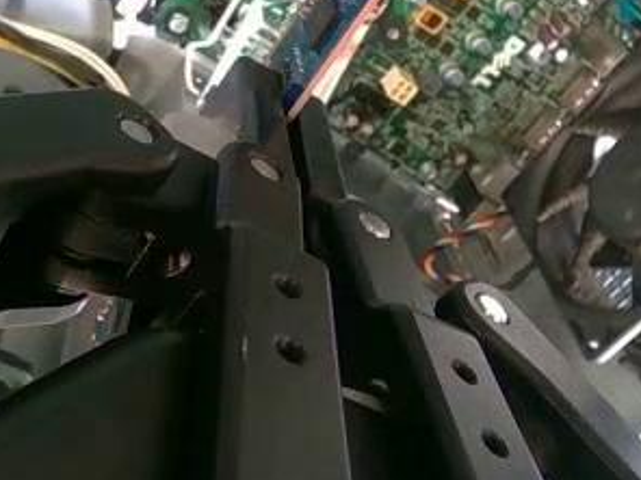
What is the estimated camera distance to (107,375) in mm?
79

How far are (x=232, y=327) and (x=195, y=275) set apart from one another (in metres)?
0.018

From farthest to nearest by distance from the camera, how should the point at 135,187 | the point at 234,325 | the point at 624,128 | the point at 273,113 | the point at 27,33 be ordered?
the point at 27,33, the point at 624,128, the point at 273,113, the point at 135,187, the point at 234,325

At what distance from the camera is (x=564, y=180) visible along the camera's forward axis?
1.044ft

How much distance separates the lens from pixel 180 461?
0.075 m

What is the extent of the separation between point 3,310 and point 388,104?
0.280 metres

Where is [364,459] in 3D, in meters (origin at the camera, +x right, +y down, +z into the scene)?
(0.004, 0.021, 0.085)

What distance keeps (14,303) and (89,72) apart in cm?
25.8

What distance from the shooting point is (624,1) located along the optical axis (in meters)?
0.348

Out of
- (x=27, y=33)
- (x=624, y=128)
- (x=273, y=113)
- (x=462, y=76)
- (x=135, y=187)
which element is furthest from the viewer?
(x=462, y=76)

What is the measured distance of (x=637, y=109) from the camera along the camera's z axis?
301mm

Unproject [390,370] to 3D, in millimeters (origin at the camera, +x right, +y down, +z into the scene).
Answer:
(7, 14, 96)

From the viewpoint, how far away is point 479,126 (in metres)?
0.380

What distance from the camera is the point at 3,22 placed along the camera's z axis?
324 millimetres

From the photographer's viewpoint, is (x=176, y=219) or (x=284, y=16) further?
(x=284, y=16)

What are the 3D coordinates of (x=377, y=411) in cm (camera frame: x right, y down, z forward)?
(0.6, 1.8, 9.2)

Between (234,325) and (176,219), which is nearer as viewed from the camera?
(234,325)

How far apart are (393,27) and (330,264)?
0.819 feet

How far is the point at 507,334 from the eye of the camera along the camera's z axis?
0.113 meters

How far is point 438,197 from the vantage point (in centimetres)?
39.8

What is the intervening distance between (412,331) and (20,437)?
4.5 cm

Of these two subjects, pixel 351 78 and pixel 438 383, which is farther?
pixel 351 78
